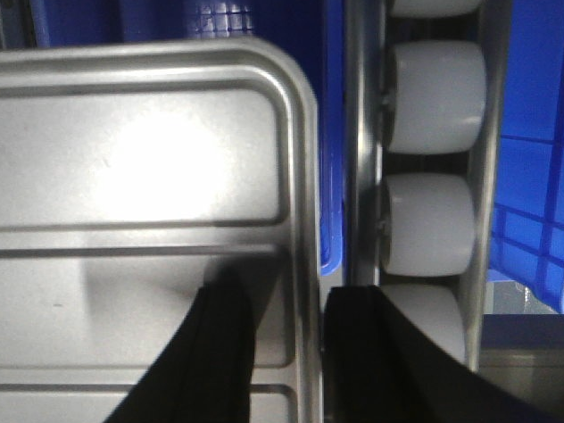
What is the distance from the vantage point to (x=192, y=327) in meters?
0.091

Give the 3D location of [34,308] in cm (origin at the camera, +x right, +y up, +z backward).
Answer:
(-7.3, -2.9, -13.1)

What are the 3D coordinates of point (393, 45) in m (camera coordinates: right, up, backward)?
(0.031, 0.046, -0.121)

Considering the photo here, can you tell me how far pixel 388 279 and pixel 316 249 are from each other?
39mm

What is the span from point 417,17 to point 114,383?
141mm

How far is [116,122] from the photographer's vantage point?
0.111 metres

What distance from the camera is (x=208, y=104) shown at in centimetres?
10.7

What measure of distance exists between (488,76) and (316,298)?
77 millimetres

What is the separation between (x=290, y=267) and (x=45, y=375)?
8.6 cm

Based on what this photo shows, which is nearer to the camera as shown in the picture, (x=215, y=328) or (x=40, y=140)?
(x=215, y=328)

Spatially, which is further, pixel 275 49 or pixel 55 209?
pixel 55 209

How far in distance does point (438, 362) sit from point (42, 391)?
0.125 metres

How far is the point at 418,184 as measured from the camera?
12.6 cm

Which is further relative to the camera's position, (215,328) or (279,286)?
(279,286)

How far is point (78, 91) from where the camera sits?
0.107 m

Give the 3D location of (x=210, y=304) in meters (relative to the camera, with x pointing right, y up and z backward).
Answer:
(-0.016, -0.021, -0.101)

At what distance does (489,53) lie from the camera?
119 mm

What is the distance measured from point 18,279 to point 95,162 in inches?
1.76

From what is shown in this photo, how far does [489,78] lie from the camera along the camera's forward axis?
120mm

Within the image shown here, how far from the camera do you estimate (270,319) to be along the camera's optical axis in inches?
4.92

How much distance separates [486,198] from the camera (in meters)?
0.128
